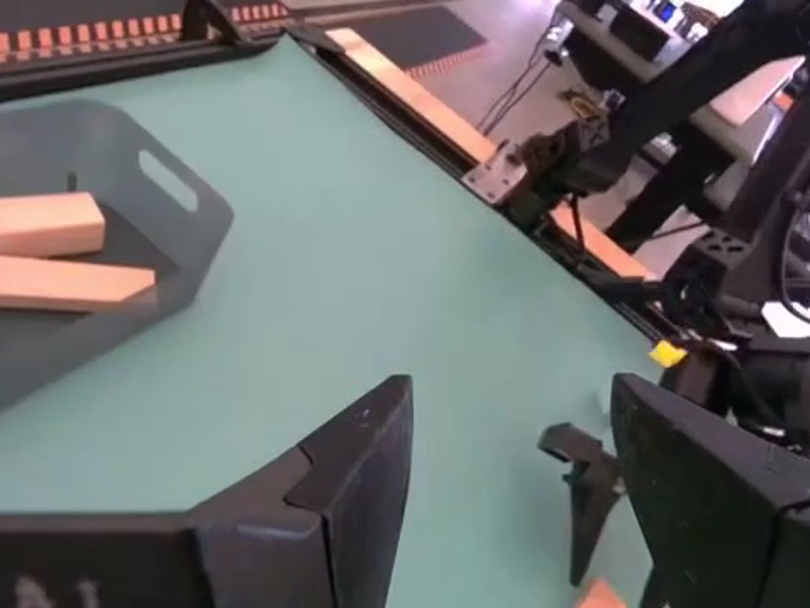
Which way is the dark bin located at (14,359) from the fingertips, left or right, and how far?

23.9 cm left

How much approach distance remains between the fingertips and the dark bin?

15.6 cm

